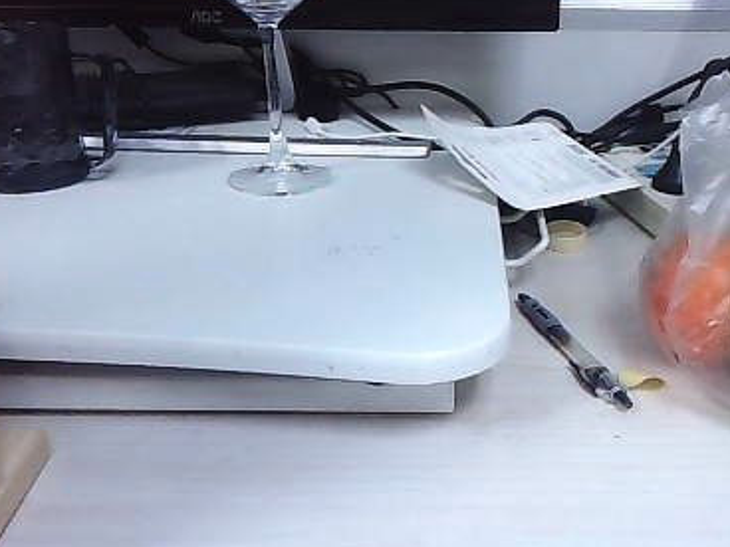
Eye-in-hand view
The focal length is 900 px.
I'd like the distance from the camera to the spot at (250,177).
663 mm

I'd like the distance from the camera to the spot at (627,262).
656 mm

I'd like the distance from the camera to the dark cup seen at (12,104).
620 mm

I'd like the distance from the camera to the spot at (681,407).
473 mm

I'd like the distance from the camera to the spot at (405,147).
715 mm

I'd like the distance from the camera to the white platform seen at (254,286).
495 mm

